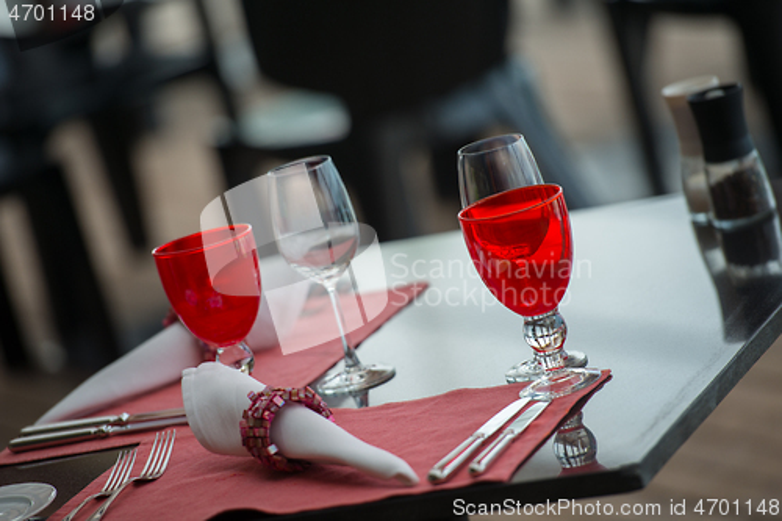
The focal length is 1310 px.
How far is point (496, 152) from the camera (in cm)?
99.9
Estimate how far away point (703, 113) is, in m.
1.196
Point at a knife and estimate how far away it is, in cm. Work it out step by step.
Position in the image: (88, 434)
Endpoints: (8, 446), (186, 420)
Apparent span = √((186 − 8)² + (446 − 420)²) = 180 px
Real span ≈ 15.0 cm
Depth = focal length × real span ÷ apparent span = 1310 × 15.0 ÷ 180 = 109.2 cm
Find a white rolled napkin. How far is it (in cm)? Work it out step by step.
Position in the image: (177, 351)
Endpoints: (36, 423), (308, 288)
Apparent span = √((308 − 36)² + (423 − 288)²) = 304 px
Real span ≈ 27.1 cm
Depth = focal length × real span ÷ apparent span = 1310 × 27.1 ÷ 304 = 116.8 cm
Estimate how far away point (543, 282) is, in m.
0.954
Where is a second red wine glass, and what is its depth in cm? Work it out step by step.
Position in the image: (529, 273)
Endpoints: (505, 191), (563, 395)
Apparent span = √((563 − 505)² + (395 − 191)²) = 212 px
Real span ≈ 15.5 cm
Depth = focal length × real span ÷ apparent span = 1310 × 15.5 ÷ 212 = 95.8 cm
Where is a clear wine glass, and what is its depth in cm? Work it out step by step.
Position in the image: (499, 179)
Endpoints: (490, 138), (540, 376)
Apparent span = √((540 − 490)² + (376 − 138)²) = 243 px
Real span ≈ 18.6 cm
Depth = focal length × real span ÷ apparent span = 1310 × 18.6 ÷ 243 = 100.3 cm
